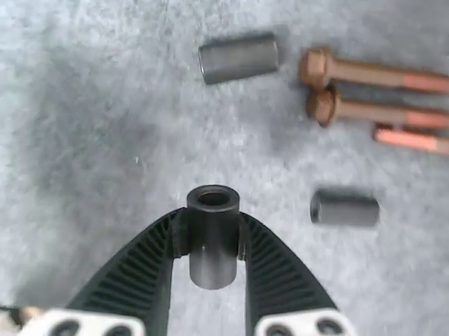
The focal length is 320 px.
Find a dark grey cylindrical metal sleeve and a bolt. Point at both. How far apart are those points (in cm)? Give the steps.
Dark grey cylindrical metal sleeve: at (245, 57), depth ≈ 13.8 cm
Bolt: at (320, 68), depth ≈ 13.9 cm
Difference across the image ≈ 3.3 cm
Depth difference = 13.9 - 13.8 = 0.1 cm
Distance = √(difference across the image² + depth difference²) = √(3.3² + 0.1²) = 3.3 cm
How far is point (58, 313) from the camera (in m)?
0.072
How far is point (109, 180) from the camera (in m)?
0.183
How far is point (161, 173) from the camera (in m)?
0.180
